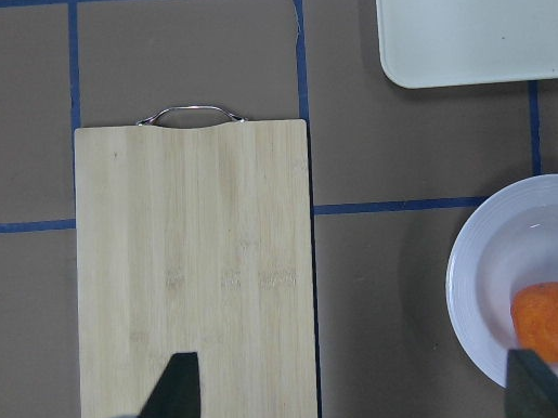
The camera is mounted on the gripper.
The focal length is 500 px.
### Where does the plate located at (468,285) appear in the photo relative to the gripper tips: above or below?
above

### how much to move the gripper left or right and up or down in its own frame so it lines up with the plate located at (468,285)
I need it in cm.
right by 15.1 centimetres, down by 8.0 centimetres

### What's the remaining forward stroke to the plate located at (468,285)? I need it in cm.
~34.2 centimetres

